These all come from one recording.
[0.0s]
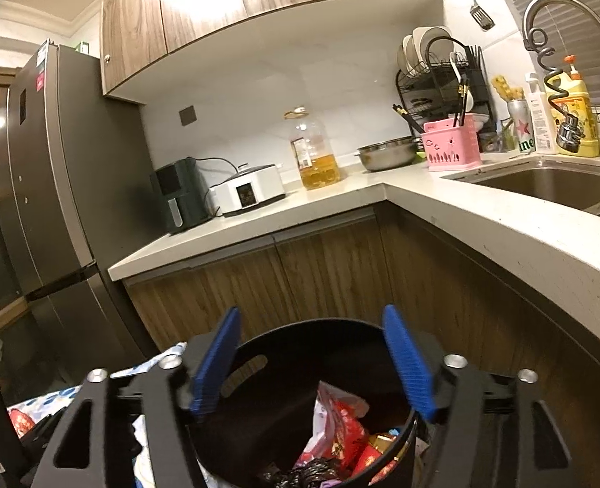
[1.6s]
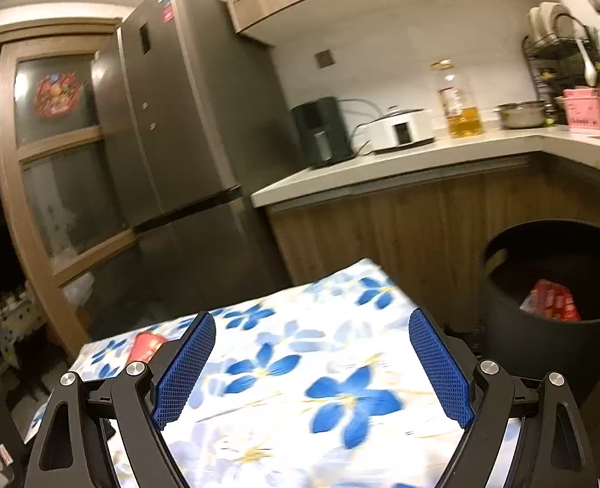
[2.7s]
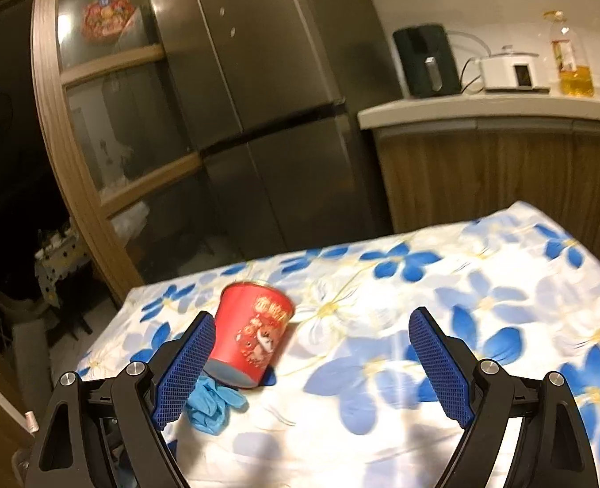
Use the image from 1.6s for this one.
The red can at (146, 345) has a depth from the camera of 33.5 cm.
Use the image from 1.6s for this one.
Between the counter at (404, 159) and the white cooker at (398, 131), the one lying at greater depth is the white cooker.
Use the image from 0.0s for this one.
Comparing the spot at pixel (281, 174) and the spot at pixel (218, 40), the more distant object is the spot at pixel (281, 174).
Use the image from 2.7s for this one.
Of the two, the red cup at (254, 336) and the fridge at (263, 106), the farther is the fridge.
